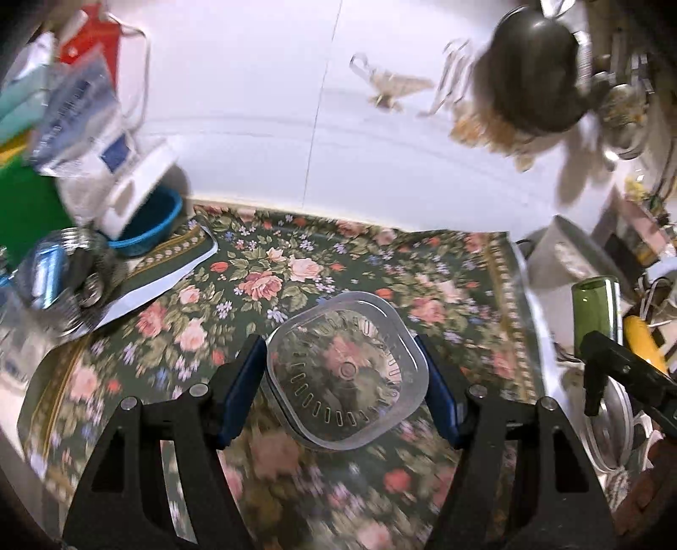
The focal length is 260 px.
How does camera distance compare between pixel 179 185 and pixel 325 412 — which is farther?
pixel 179 185

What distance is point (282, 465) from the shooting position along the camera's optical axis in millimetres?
193

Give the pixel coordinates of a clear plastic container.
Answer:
[347,372]

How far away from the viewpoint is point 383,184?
395 mm

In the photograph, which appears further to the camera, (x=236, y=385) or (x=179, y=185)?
(x=179, y=185)

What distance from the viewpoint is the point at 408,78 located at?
27.7cm

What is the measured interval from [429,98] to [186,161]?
39.7 cm

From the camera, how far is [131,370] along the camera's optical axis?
213 millimetres

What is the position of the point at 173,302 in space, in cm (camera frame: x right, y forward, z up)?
(-21.8, 29.4, -3.9)

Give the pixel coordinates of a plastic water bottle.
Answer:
(55, 279)

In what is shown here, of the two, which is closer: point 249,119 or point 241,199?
point 249,119

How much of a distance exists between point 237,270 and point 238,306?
0.220ft

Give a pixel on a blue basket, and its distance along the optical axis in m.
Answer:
(148,229), 0.327 m

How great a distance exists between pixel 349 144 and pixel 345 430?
368 mm

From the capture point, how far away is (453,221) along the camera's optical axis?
1.427 ft

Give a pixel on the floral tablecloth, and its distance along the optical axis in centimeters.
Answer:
(271, 279), 36.0 centimeters

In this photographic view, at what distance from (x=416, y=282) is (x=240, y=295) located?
0.273 m

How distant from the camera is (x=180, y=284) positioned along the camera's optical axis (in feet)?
1.042

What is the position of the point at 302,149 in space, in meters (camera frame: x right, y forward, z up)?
(-0.054, 0.358, 0.185)

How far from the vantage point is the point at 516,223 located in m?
0.427

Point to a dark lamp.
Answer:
[533,68]

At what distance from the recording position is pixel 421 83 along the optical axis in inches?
11.06

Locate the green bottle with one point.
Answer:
[594, 309]
